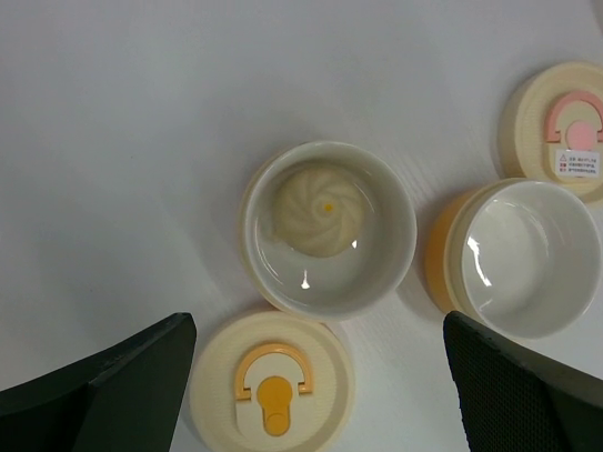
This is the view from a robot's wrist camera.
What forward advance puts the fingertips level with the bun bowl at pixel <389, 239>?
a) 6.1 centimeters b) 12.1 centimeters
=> b)
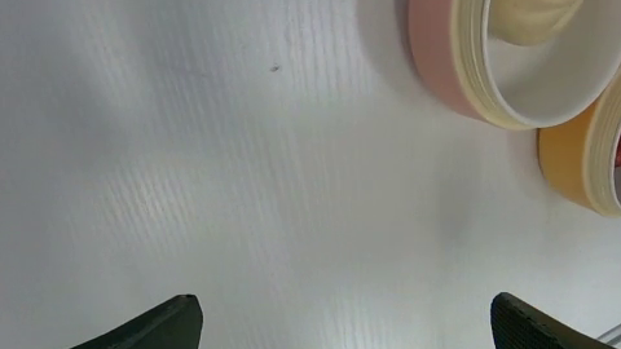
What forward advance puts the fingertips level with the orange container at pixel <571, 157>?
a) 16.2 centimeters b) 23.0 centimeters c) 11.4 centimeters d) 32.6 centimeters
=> a)
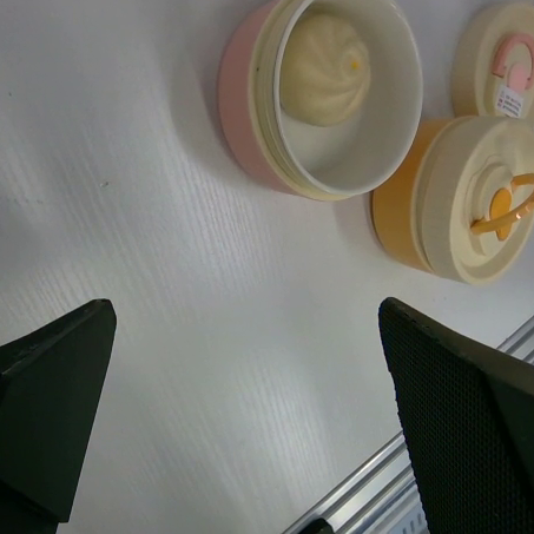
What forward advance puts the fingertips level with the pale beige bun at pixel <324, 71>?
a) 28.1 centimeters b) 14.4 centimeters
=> b)
